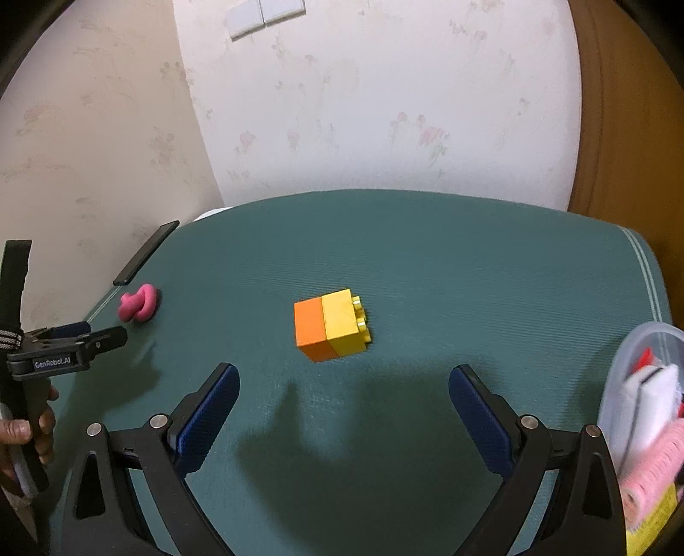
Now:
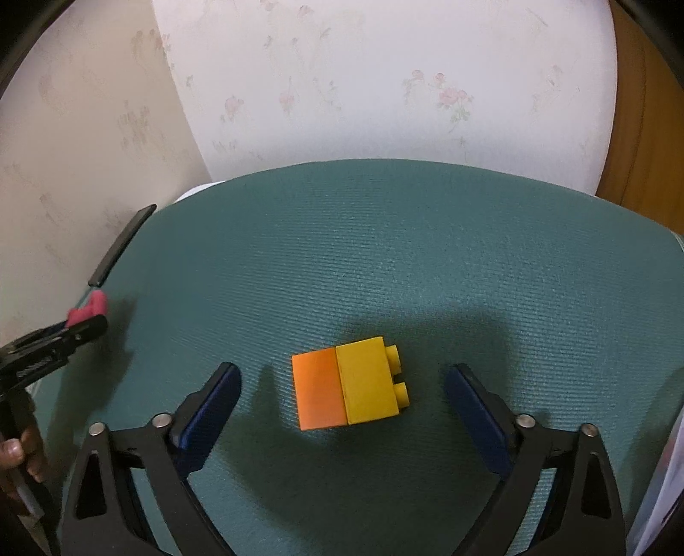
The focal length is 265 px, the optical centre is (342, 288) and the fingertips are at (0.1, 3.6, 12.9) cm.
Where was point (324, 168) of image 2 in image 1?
[323, 196]
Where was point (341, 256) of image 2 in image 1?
[338, 268]
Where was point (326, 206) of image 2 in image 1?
[325, 227]
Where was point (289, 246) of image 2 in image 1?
[293, 259]
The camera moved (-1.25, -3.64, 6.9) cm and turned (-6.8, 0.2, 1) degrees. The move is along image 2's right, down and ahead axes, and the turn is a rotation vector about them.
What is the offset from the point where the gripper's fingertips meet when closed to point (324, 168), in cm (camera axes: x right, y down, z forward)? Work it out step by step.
In image 1: (323, 196)
Lens distortion: small
With the camera's turn undone = (323, 196) rotated by (6.8, -0.2, -1) degrees = (319, 159)
Shift in y = 159 - 168 = -9 px, too small to triangulate
Depth ≈ 19.6 cm
Right of the camera ≈ -1.5 cm
Down from the camera ≈ -9.6 cm
From the fingertips = (right, down, depth) - fingertips = (-1.5, -9.6, 19.6) - (0.1, 3.6, 12.9) = (-1.6, -13.2, 6.7) cm
Between the fingers? no
